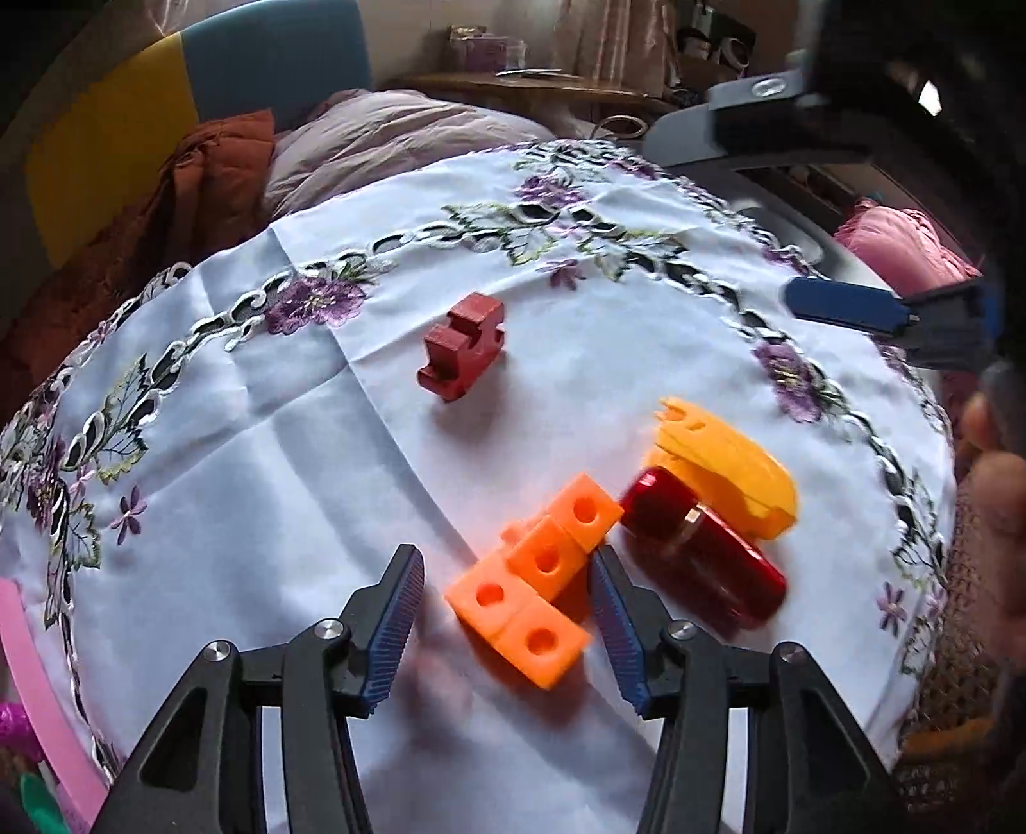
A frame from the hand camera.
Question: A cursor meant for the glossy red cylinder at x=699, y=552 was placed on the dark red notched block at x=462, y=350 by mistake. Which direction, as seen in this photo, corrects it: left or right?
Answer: Right.

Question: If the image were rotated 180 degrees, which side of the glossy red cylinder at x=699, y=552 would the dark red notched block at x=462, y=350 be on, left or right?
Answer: Right.

